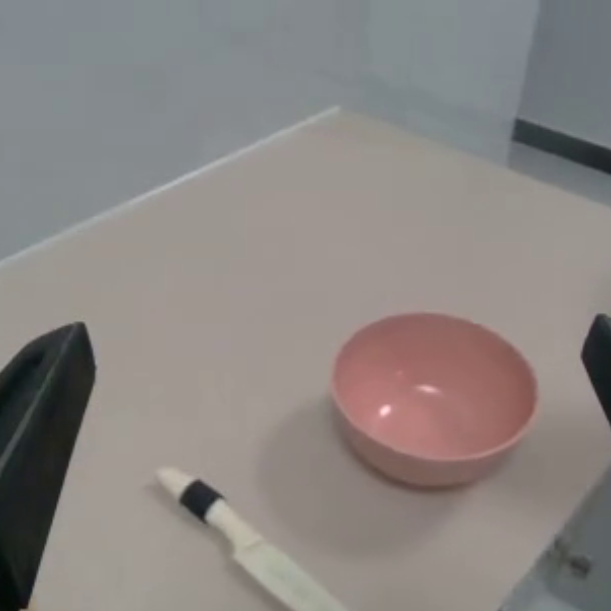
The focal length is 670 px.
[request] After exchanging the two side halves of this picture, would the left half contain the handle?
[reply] No
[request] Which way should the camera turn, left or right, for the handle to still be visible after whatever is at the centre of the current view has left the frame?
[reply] Left
